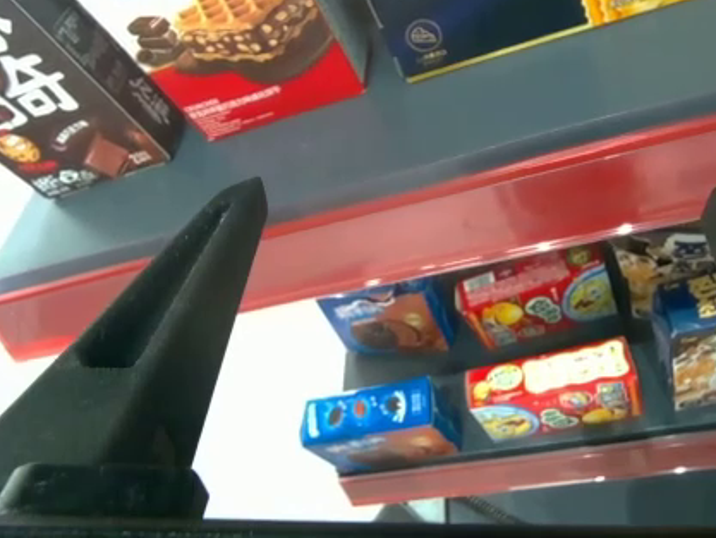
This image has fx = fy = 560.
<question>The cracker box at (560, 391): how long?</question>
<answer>14.4 cm.</answer>
